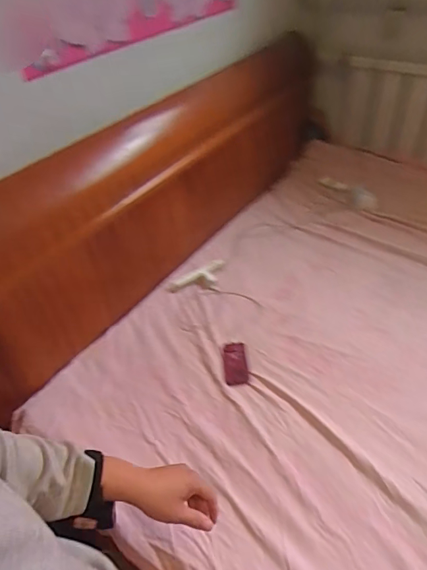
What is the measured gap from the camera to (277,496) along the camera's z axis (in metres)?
1.005

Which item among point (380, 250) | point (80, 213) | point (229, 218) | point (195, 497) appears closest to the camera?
point (195, 497)

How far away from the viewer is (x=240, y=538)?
944 mm

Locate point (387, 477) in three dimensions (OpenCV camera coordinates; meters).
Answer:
(0.418, 0.462, 1.001)

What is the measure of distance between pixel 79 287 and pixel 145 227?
11.33 inches

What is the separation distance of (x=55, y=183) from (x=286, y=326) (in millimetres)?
812

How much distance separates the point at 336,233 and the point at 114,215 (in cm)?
89.3

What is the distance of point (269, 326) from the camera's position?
1367 millimetres

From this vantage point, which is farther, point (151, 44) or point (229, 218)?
point (229, 218)

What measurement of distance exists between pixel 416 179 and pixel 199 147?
3.380 ft

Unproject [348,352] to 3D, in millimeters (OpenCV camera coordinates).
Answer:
(404, 202, 1252)

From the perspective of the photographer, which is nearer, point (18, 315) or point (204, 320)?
point (18, 315)

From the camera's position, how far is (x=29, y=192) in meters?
1.080

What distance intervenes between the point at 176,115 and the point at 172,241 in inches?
16.97

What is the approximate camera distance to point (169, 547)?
36.79 inches

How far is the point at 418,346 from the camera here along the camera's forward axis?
1221 mm

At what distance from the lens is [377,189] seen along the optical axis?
5.884 feet

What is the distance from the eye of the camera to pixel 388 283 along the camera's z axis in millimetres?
1459

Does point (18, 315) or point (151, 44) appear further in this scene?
point (151, 44)

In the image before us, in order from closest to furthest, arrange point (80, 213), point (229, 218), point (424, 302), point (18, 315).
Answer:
point (18, 315), point (80, 213), point (424, 302), point (229, 218)

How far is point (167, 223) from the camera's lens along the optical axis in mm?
1451

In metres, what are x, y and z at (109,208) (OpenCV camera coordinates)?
(-0.295, -0.215, 1.179)

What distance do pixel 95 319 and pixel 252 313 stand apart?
0.554 meters
